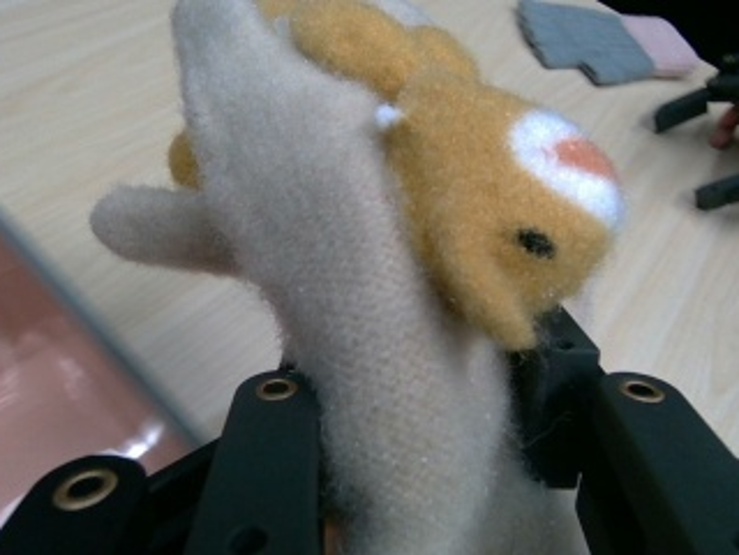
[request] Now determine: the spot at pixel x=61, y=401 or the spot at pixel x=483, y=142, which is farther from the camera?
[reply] the spot at pixel x=61, y=401
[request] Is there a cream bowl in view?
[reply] no
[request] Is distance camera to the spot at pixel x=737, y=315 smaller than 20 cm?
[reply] no
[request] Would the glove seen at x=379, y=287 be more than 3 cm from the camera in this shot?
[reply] yes
